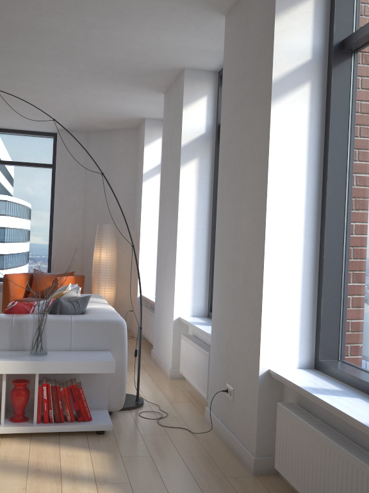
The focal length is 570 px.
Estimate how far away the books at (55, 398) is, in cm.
384.0
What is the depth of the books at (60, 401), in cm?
383.6
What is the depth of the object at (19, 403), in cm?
378.2
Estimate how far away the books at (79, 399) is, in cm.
388.5
